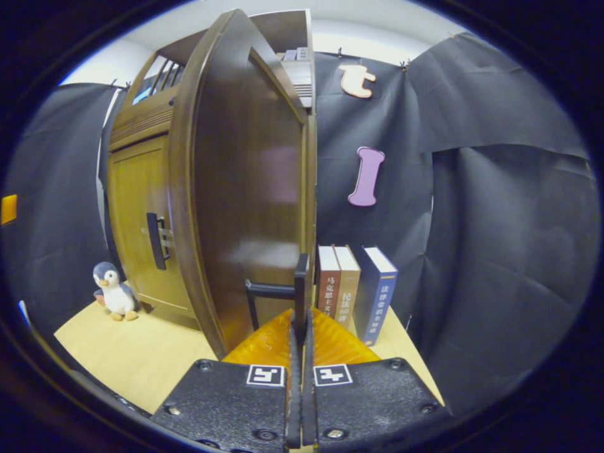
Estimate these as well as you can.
3D distance between the surface at <175, 202> and the surface at <360, 100>: 1.014 metres
camera depth of the surface at <346, 327>: 0.427 metres
deeper object, the surface at <175, 202> vs the surface at <287, 208>: The surface at <287, 208>
range to the surface at <319, 348>: 0.087 metres
